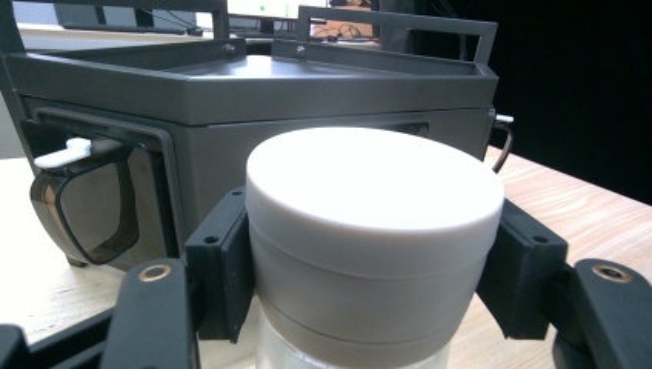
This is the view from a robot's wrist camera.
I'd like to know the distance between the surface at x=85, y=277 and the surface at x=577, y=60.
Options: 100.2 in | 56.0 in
56.0 in
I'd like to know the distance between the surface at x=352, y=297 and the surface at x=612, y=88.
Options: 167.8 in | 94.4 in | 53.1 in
53.1 in
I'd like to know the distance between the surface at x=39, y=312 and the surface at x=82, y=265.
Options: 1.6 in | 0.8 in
1.6 in
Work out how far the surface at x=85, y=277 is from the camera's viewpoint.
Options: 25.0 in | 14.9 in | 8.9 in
8.9 in
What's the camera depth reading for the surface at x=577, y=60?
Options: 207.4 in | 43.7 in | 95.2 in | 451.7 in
43.7 in
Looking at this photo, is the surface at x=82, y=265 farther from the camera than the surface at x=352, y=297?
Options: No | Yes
Yes
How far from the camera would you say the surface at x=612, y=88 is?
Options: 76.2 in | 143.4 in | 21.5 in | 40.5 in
40.5 in
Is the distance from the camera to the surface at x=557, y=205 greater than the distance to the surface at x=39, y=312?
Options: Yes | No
Yes
